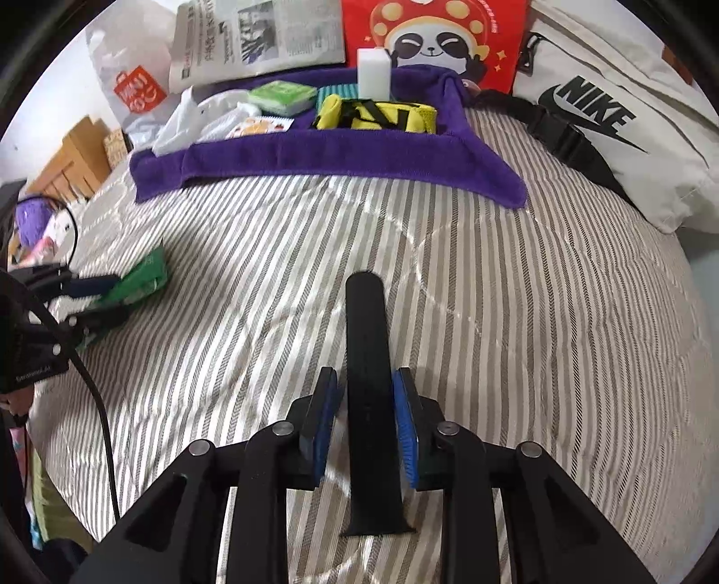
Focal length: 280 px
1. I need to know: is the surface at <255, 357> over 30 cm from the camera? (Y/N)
N.
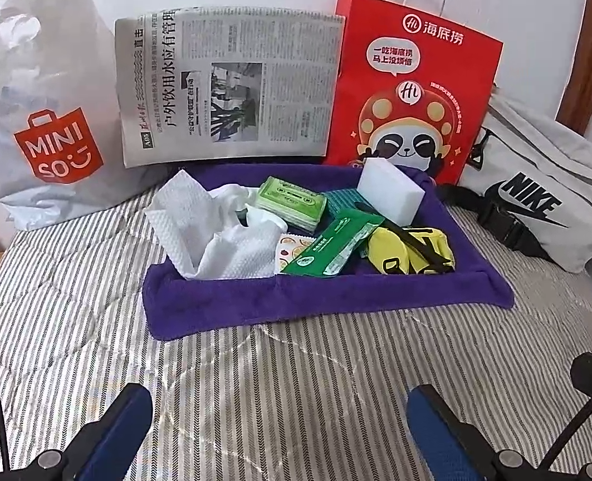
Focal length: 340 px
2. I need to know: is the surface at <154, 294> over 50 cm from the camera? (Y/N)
N.
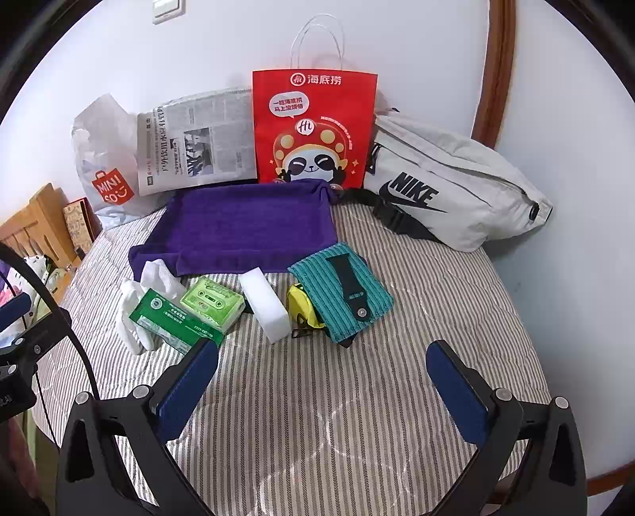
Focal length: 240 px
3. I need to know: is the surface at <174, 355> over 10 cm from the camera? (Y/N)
Y.
